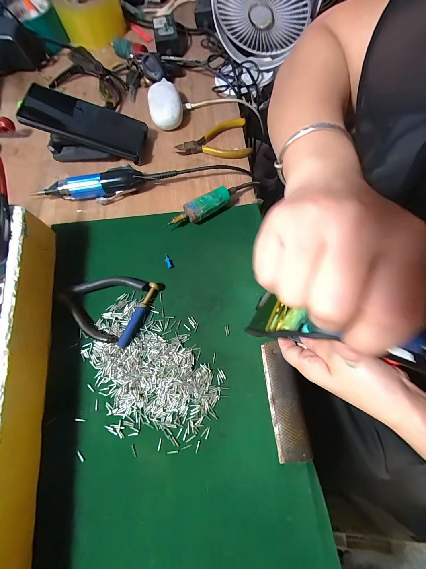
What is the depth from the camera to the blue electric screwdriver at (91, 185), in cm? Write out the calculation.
Opposite edges: (35, 194), (142, 173)
True size parallel to the image plane ≈ 16.7 cm
Size in the image = √((142 - 35)² + (194 - 173)²) = 109 px
Focal length ≈ 230 px
Depth = focal length × true size / size in the image = 230 × 16.7 / 109 = 35.2 cm
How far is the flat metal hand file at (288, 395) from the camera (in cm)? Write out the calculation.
Opposite edges: (275, 341), (296, 462)
True size parallel to the image plane ≈ 13.6 cm
Size in the image = √((296 - 275)² + (462 - 341)²) = 123 px
Depth = focal length × true size / size in the image = 230 × 13.6 / 123 = 25.4 cm
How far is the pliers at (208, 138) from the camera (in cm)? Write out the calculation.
Opposite edges: (175, 147), (251, 152)
True size parallel to the image plane ≈ 12.8 cm
Size in the image = √((251 - 175)² + (152 - 147)²) = 76 px
Depth = focal length × true size / size in the image = 230 × 12.8 / 76 = 38.7 cm
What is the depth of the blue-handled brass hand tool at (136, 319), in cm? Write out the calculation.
Opposite edges: (157, 283), (121, 348)
True size parallel to the image plane ≈ 9.3 cm
Size in the image = √((157 - 121)² + (348 - 283)²) = 74 px
Depth = focal length × true size / size in the image = 230 × 9.3 / 74 = 28.9 cm
